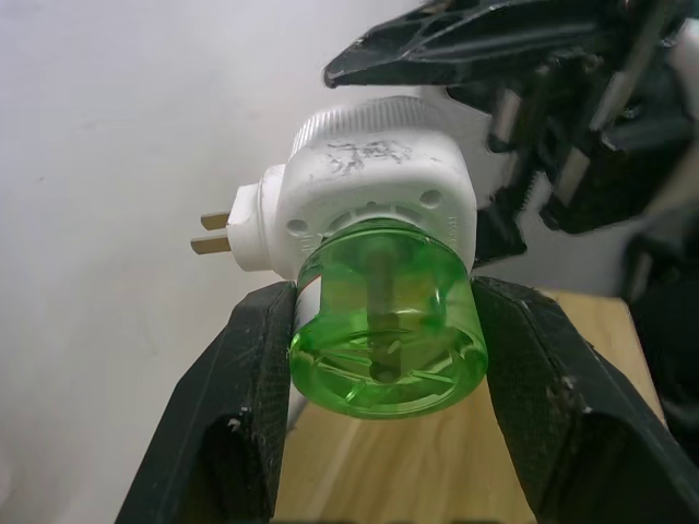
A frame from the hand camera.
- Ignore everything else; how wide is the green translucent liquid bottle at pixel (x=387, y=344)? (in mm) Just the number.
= 34
